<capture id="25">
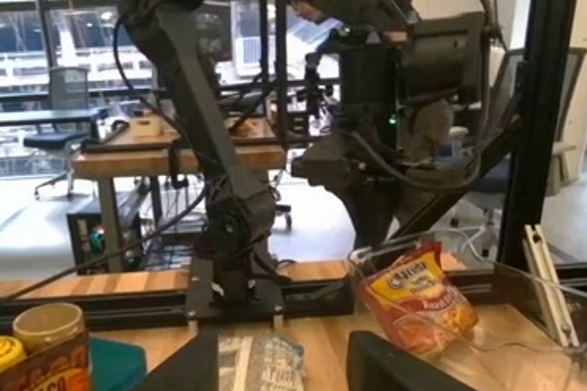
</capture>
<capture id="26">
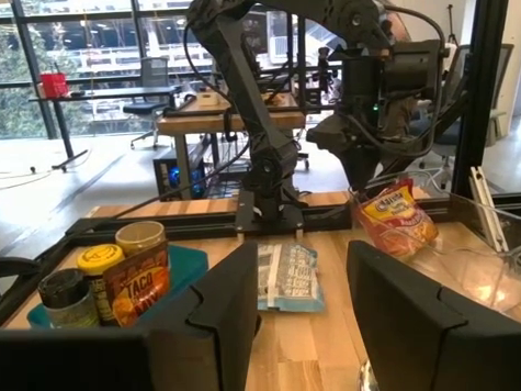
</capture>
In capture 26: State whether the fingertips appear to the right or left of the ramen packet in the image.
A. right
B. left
B.
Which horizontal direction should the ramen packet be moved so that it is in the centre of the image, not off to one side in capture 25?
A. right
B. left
B.
